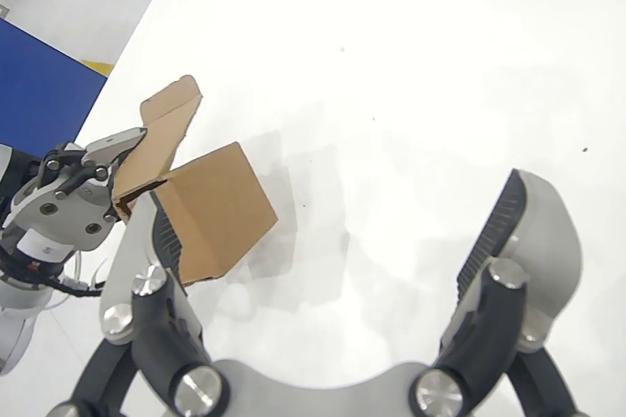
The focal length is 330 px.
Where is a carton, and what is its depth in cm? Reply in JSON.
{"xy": [218, 209], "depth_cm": 25.1}
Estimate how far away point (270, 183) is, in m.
0.360
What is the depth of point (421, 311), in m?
0.253
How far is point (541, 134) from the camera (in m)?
0.256
